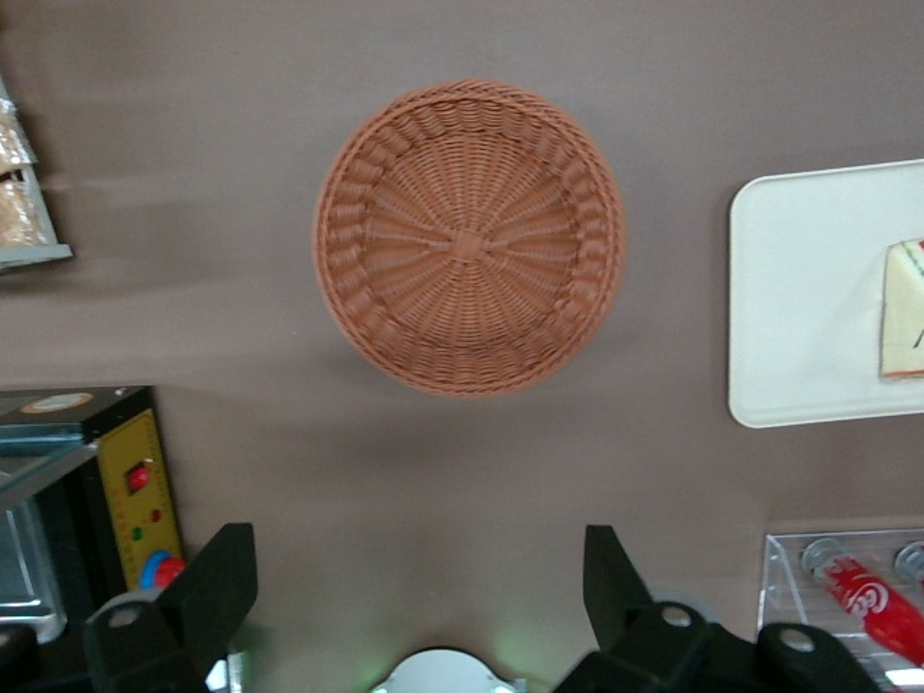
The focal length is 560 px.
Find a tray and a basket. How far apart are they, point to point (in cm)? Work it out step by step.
Tray: at (813, 234), depth ≈ 56.7 cm
Basket: at (469, 237), depth ≈ 56.6 cm
Offset across the image ≈ 35.0 cm
Depth offset = 56.7 - 56.6 = 0.1 cm
Distance = sqrt(offset across the image^2 + depth offset^2) = sqrt(35.0^2 + 0.1^2) = 35.0 cm
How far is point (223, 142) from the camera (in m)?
0.556
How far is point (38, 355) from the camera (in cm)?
61.5
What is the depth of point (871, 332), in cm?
59.0
